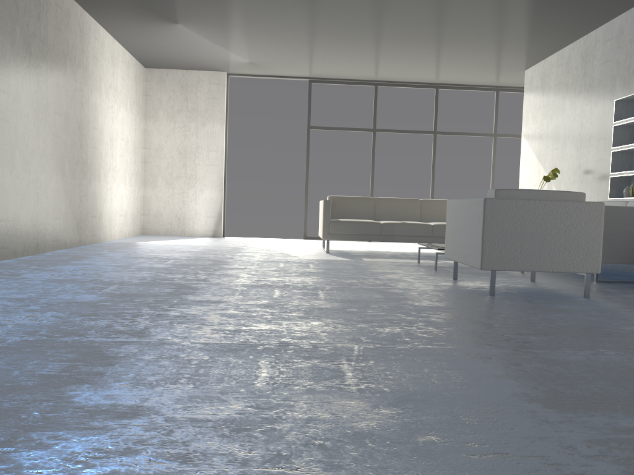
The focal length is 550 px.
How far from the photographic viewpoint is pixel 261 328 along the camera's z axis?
7.33ft

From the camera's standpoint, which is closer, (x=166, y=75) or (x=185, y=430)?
(x=185, y=430)

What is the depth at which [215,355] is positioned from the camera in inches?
70.9

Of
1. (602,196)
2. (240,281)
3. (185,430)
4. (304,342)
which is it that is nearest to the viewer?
(185,430)

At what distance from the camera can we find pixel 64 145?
212 inches

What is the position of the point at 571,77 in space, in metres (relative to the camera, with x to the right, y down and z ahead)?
(2.93, -1.85, 6.32)

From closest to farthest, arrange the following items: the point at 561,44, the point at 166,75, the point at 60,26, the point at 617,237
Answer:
the point at 617,237 → the point at 60,26 → the point at 561,44 → the point at 166,75

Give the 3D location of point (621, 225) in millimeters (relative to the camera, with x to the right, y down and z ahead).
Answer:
(2302, -91, 4154)

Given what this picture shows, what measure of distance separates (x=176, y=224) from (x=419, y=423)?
7.48 m

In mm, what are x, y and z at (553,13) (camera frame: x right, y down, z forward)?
(2331, -2215, 5419)

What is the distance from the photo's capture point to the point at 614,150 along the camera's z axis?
5.42 meters

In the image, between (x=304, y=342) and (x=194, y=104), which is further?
(x=194, y=104)

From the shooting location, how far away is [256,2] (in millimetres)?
5413

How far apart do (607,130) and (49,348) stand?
219 inches

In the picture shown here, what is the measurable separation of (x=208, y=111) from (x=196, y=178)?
40.2 inches

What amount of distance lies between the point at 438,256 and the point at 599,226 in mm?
2913

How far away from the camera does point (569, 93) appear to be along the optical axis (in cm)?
636

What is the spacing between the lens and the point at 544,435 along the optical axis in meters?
1.24

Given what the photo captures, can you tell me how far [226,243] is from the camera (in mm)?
7142

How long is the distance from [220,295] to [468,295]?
1.47m

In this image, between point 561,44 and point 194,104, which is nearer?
point 561,44

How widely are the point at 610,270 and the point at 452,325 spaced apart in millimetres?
3554

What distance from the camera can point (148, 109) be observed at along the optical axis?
823 cm
